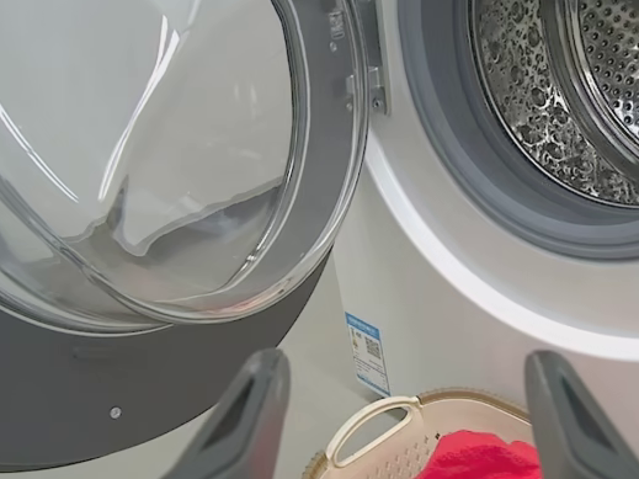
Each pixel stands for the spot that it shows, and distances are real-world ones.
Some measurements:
The spot at (605, 450) from the spot at (85, 333), distance? 13.2 in or so.
Between the spot at (485, 389) and the spot at (385, 12), how far is it? approx 13.3 in
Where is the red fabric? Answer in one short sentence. The red fabric is in the beige basket.
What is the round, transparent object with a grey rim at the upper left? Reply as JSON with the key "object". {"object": "washing machine door"}
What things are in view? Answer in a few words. Washing machine, open door, laundry basket, red cloth, sticker label, gripper fingers
If you measured straight from the spot at (573, 424) to the steel drum at (629, 56) with a ruler, what would you get? 30.3 in
